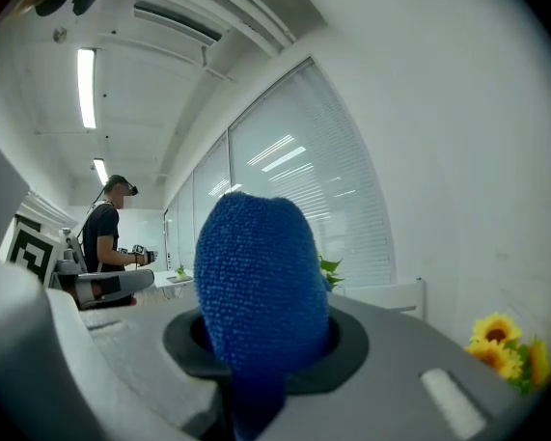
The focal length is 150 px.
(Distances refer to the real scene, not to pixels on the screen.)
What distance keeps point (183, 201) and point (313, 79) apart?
2539 mm

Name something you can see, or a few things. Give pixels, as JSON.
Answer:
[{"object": "cloth", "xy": [259, 274]}]

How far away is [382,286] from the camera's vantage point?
520mm

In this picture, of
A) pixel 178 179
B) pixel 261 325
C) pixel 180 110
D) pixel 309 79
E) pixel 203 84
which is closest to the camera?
pixel 261 325

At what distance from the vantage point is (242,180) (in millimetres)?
1199

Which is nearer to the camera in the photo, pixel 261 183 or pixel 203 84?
pixel 261 183

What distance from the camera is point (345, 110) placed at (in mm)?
635

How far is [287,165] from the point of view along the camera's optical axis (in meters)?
0.897

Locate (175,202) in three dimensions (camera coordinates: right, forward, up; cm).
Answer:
(-214.3, 270.7, 37.5)

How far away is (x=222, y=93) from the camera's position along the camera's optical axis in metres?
1.553

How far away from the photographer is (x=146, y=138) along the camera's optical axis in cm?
212.2

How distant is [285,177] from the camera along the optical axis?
2.974 feet

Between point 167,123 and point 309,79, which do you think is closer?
point 309,79

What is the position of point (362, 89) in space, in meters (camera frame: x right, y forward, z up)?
(0.481, 0.551, 0.698)

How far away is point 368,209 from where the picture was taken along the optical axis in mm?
600

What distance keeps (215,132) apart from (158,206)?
3.287 metres

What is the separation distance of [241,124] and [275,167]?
2.433 feet

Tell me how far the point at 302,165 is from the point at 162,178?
14.515 feet
